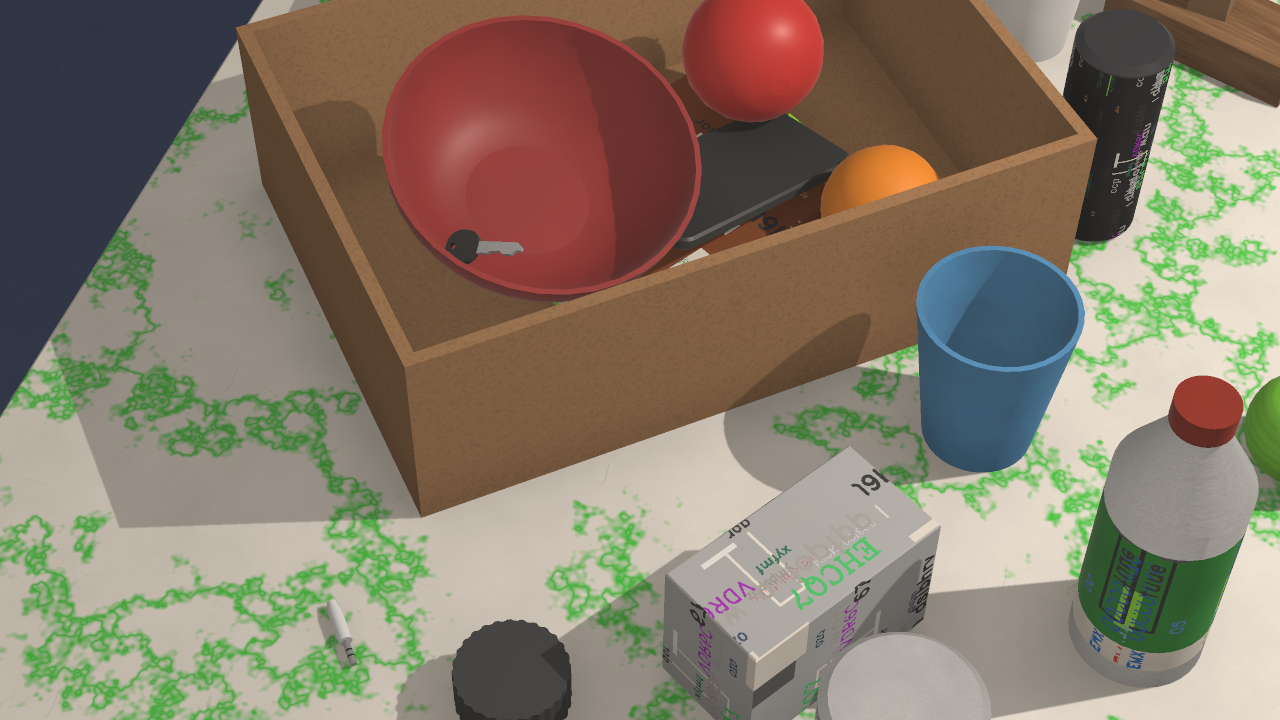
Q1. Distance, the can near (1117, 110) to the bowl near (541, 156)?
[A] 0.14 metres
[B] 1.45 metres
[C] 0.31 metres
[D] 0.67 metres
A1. C

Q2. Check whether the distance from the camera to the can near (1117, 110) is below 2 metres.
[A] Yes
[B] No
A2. A

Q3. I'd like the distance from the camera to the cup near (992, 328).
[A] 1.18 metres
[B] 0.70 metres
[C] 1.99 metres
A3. A

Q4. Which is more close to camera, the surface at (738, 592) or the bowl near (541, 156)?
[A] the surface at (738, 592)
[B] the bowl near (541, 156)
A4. A

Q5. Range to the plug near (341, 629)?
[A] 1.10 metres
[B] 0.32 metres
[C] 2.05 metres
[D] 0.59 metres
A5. A

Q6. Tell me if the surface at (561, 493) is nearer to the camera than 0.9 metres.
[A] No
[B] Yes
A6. A

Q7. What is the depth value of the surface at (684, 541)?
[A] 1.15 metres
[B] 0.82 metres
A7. A

